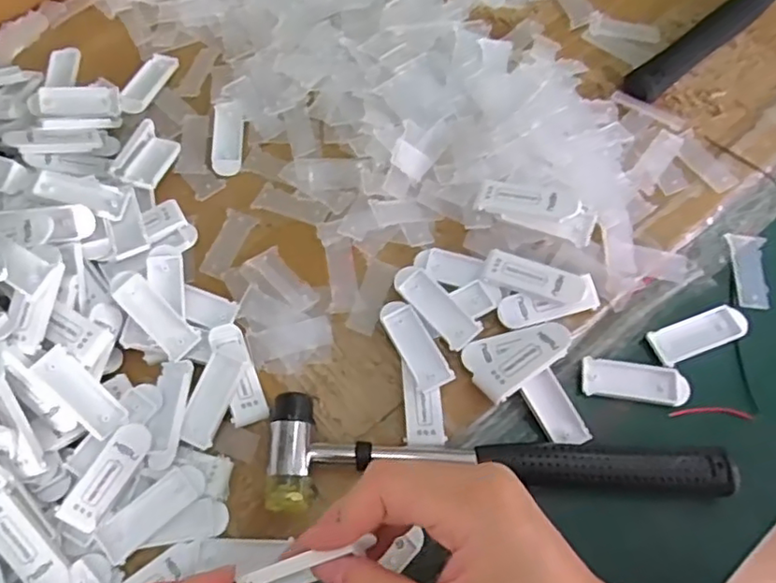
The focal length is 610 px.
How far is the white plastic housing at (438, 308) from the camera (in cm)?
35.2
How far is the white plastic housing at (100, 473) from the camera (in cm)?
30.7
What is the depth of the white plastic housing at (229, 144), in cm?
40.9
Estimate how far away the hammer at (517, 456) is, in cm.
31.7
